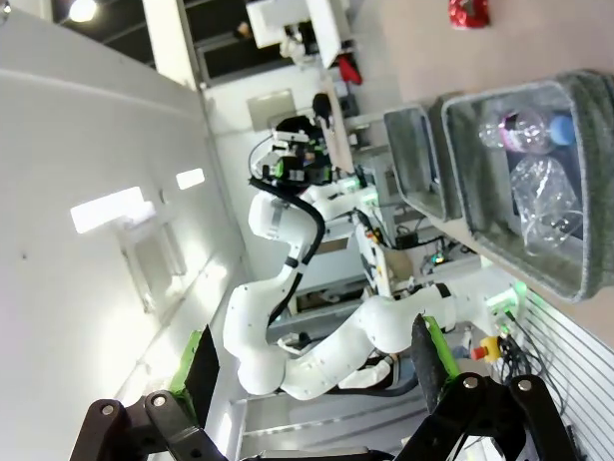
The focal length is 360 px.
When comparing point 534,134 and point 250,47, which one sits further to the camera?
point 250,47

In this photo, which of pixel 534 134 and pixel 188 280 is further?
pixel 188 280

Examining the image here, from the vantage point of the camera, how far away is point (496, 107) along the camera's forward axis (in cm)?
45.8

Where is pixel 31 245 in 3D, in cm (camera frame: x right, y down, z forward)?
(-147.8, 7.8, 157.2)

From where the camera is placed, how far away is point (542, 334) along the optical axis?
70.2 cm

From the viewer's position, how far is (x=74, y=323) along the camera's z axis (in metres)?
1.76

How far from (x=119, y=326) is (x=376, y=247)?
1.82m

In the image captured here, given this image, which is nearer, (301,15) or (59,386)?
(59,386)

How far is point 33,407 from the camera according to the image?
1.23m

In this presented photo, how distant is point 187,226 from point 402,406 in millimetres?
3006

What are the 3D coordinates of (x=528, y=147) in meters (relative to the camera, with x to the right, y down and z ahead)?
(0.259, -0.098, 0.366)

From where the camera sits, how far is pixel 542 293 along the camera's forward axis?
18.74 inches

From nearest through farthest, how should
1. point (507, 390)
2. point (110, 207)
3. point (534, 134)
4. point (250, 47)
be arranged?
1. point (507, 390)
2. point (534, 134)
3. point (110, 207)
4. point (250, 47)

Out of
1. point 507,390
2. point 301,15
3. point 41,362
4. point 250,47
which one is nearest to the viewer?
point 507,390

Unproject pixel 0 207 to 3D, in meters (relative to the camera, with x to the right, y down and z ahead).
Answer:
(-1.551, -0.126, 1.383)

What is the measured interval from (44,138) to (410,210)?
97.30 inches

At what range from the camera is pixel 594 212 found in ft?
0.84

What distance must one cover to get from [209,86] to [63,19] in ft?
8.90

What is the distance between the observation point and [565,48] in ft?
0.95

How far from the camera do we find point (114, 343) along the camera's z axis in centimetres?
207.0

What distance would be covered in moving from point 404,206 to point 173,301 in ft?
6.98

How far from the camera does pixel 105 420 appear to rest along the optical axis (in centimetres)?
8.2

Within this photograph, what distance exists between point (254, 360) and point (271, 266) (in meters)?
5.19
